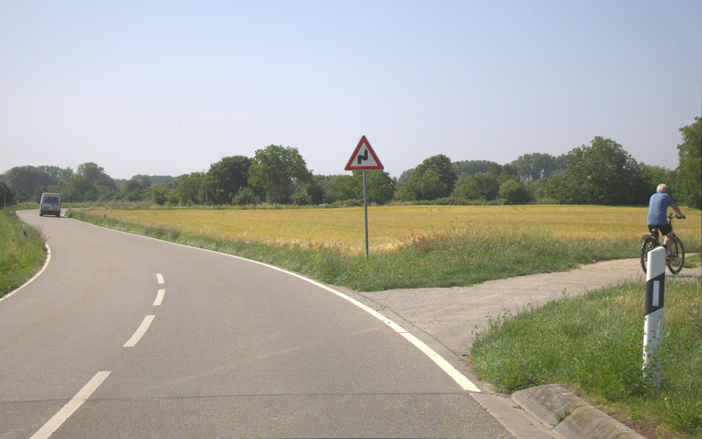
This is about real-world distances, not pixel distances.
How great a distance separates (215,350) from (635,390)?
572 cm

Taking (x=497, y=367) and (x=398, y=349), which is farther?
(x=398, y=349)

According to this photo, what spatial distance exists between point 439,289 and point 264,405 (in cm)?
1120

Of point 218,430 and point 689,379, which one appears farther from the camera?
point 689,379

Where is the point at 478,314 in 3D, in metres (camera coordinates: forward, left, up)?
(16.02, -1.65, -1.27)

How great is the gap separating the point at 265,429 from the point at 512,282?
42.9 feet

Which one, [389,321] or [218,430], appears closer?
[218,430]

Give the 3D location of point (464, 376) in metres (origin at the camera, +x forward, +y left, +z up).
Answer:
(10.87, -1.00, -1.39)

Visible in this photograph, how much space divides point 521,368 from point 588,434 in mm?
2244

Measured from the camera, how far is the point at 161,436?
8225 millimetres

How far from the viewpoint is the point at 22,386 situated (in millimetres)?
10683

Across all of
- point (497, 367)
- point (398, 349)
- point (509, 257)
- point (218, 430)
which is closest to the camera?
point (218, 430)

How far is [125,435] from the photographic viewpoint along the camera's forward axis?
827 centimetres

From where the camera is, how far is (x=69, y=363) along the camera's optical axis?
1213cm

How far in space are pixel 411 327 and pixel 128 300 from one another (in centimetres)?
757

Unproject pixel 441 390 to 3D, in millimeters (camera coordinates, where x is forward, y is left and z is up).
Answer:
(10057, -745, -1396)

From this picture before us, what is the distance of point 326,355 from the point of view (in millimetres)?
12285

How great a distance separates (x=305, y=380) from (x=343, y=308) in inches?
284

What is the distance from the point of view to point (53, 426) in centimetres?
860

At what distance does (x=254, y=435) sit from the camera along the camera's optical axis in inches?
322

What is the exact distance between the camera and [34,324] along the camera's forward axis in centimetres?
1703

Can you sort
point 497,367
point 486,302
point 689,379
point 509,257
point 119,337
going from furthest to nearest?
point 509,257 > point 486,302 > point 119,337 > point 497,367 > point 689,379

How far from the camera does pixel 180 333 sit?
48.9ft
